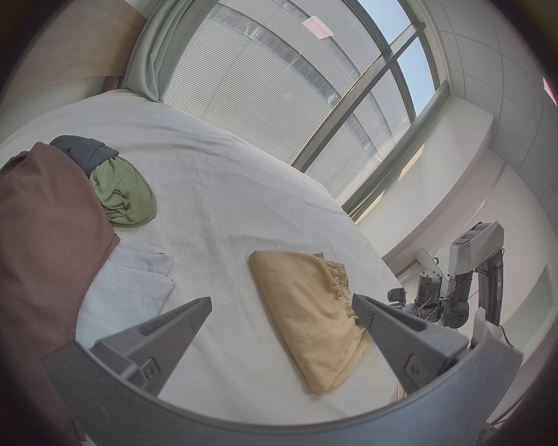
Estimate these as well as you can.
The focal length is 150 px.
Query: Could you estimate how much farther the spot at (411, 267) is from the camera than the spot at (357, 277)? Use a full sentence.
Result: The difference in camera distance, the spot at (411, 267) minus the spot at (357, 277), is 122.3 centimetres.
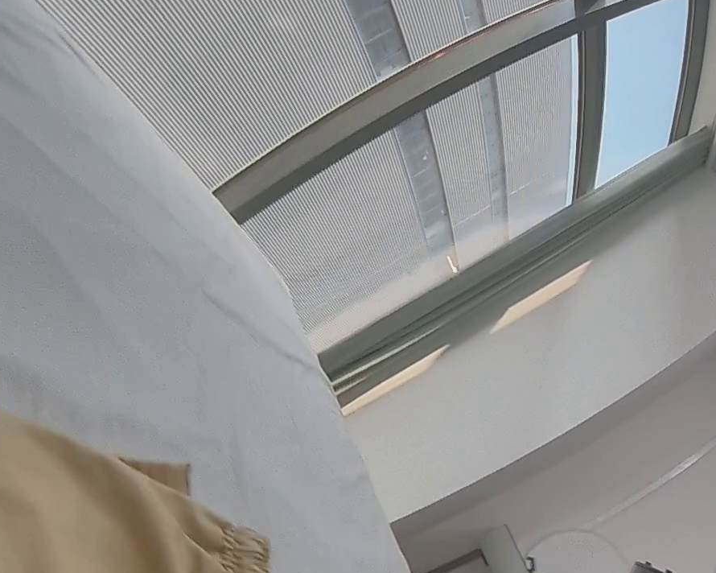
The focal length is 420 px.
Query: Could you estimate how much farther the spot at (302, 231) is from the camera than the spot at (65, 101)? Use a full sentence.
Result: The difference in camera distance, the spot at (302, 231) minus the spot at (65, 101), is 108.5 centimetres.
